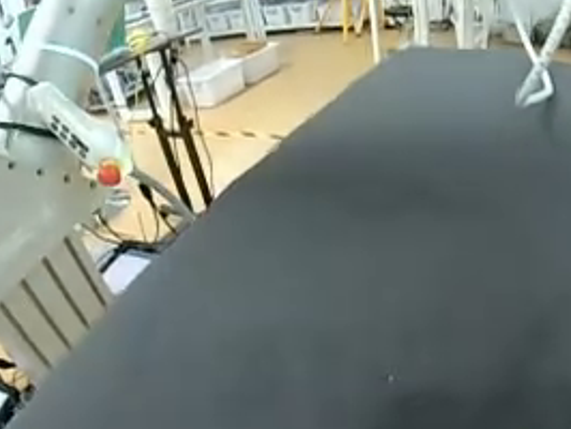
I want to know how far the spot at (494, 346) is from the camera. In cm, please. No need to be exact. 19
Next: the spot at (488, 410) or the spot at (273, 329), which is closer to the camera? spot at (488, 410)
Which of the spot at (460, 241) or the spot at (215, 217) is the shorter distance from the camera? spot at (460, 241)
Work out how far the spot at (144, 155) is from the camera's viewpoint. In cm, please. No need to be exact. 259
